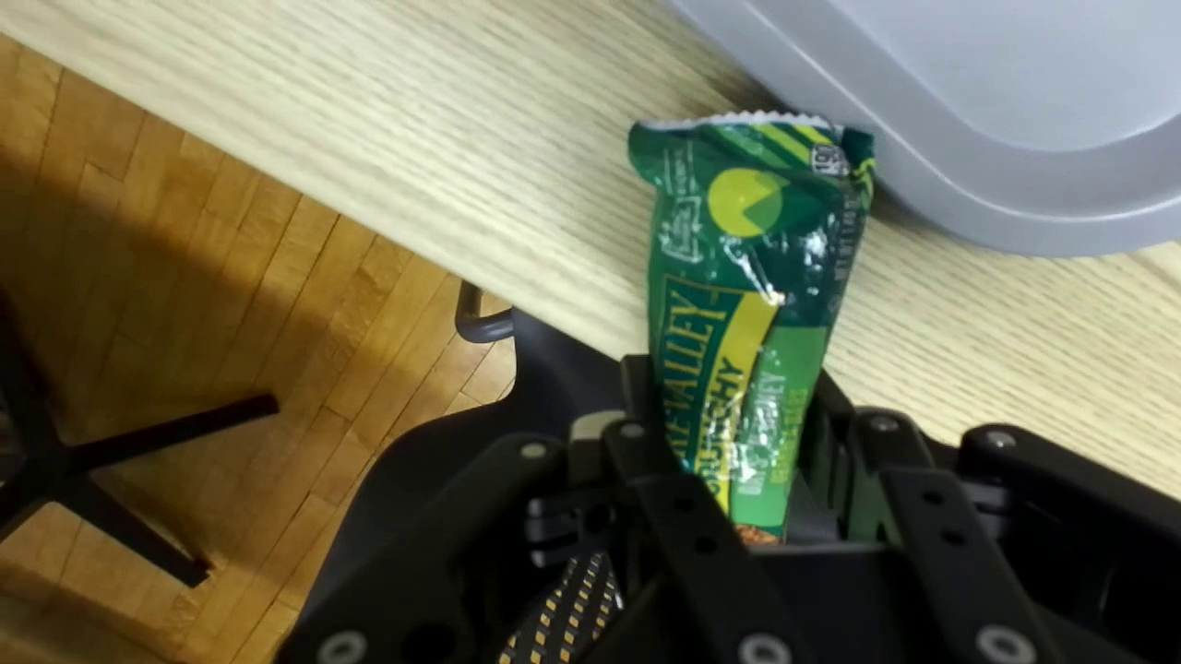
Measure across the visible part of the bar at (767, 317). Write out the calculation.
Physical size: about 8.9 cm
Endpoints: (747, 113), (787, 512)
Apparent size = sqrt((787 - 747)^2 + (512 - 113)^2) = 401 px
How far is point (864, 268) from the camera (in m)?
0.176
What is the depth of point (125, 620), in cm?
152.1
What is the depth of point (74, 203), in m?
1.024
